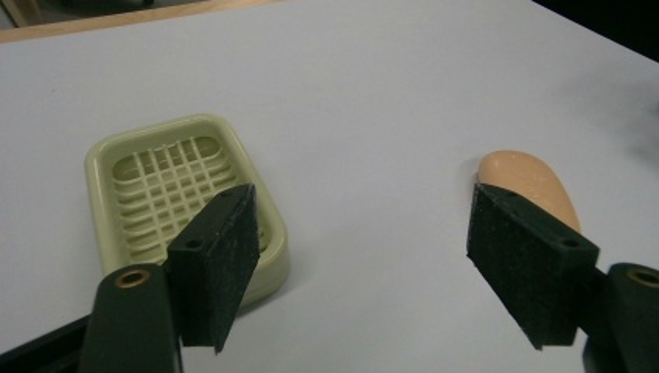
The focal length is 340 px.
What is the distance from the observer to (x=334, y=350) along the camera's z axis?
16.9 centimetres

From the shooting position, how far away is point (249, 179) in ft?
0.635

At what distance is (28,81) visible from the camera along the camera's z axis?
276mm

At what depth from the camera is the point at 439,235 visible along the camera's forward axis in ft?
0.716

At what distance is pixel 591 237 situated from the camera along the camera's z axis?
0.229 metres

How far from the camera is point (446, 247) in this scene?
213 millimetres

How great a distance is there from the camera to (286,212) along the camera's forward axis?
0.219m

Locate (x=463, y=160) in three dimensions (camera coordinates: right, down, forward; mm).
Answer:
(106, -20, 265)

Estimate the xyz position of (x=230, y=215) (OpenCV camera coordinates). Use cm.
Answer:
(-2.4, 0.7, 8.1)

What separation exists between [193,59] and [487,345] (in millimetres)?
325

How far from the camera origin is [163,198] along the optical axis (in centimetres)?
19.7

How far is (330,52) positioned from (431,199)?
0.653 ft

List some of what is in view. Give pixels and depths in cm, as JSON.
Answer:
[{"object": "soap dish", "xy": [167, 187], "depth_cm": 20.5}]

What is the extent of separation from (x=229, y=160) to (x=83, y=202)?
0.095 meters

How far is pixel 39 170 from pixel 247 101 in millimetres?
152

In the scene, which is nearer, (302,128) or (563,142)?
(302,128)

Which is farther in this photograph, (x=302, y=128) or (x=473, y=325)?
(x=302, y=128)

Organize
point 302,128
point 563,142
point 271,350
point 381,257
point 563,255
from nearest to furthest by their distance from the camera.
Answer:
point 563,255, point 271,350, point 381,257, point 302,128, point 563,142
